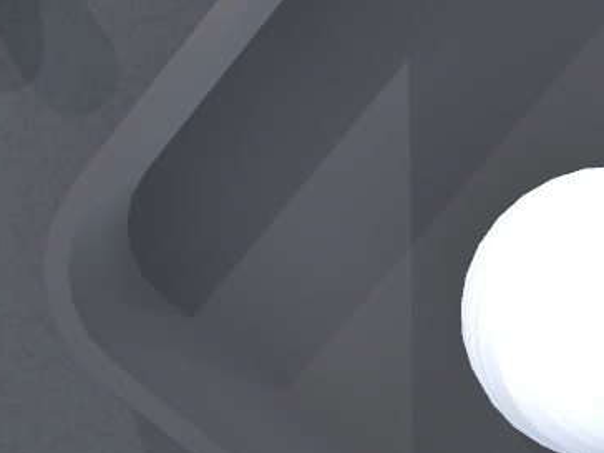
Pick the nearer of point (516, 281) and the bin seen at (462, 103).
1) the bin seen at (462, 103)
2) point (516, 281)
2
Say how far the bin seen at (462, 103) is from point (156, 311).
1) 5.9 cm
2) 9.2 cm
2
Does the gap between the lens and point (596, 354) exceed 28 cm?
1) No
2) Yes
1
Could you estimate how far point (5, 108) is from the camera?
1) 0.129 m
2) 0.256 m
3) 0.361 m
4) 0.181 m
2
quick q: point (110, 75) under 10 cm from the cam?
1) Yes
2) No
2
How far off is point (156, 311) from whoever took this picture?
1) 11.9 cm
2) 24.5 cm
2
